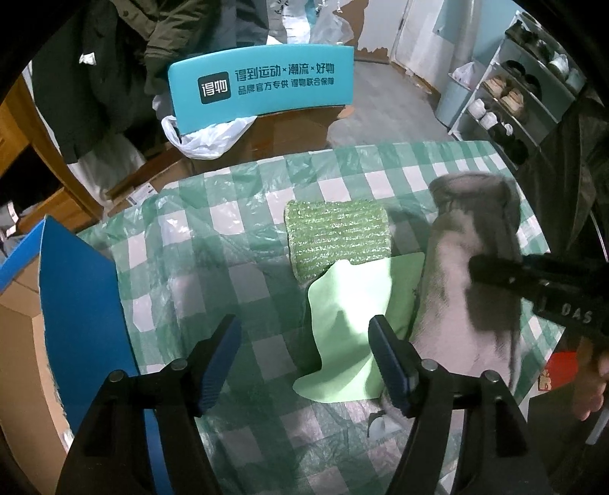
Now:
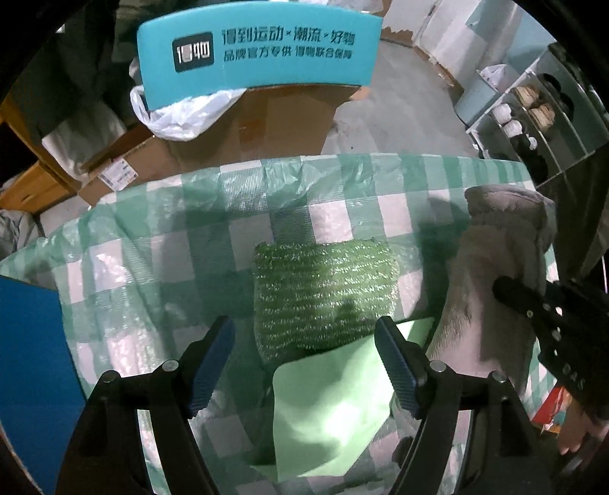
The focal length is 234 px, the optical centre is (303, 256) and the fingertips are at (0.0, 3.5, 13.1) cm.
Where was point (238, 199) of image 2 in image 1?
[271, 179]
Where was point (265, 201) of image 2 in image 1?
[289, 180]
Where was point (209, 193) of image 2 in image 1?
[251, 177]
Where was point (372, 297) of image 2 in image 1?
[371, 234]
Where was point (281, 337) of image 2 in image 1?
[310, 261]
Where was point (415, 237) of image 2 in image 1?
[397, 199]
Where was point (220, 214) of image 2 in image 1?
[259, 189]
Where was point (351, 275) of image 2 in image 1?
[354, 219]
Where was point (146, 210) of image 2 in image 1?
[205, 190]
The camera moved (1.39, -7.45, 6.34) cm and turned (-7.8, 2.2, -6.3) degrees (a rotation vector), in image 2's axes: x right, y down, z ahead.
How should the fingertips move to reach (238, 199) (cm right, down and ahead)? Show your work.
Match in image 1: (271, 179)
Lens distortion: small
With the camera's turn undone = (271, 179) rotated by (7.8, -2.2, 6.3) degrees = (271, 137)
Disparity in y = 137 - 199 = -62 px
Pixels from centre = 137 - 256 = -119 px
Depth = (focal length * move down - pixels from centre * move ahead) / disparity = (234 * (-7.45) - (-119) * 6.34) / (-62) = (-1743.3 - (-754.46)) / (-62) = -988.84 / (-62) = 15.9 cm
Right of the camera ~ -4.6 cm
Down from the camera ~ -4.1 cm
From the fingertips = (right, down, depth) - fingertips = (-4.6, -4.1, 15.9) - (0.0, 3.5, 13.1) = (-4.6, -7.6, 2.8) cm
Between the fingers? no
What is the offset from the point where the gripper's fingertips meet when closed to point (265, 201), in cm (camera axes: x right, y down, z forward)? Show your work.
Match in image 1: (289, 180)
Lens distortion: small
With the camera's turn undone = (289, 180) rotated by (7.8, -2.2, 6.3) degrees = (290, 141)
Disparity in y = 141 - 201 = -60 px
Pixels from centre = 141 - 256 = -115 px
Depth = (focal length * move down - pixels from centre * move ahead) / disparity = (234 * (-7.45) - (-115) * 6.34) / (-60) = (-1743.3 - (-729.1)) / (-60) = -1014.2 / (-60) = 16.9 cm
Right of the camera ~ -2.8 cm
Down from the camera ~ -4.1 cm
From the fingertips = (right, down, depth) - fingertips = (-2.8, -4.1, 16.9) - (0.0, 3.5, 13.1) = (-2.8, -7.6, 3.8) cm
Between the fingers? no
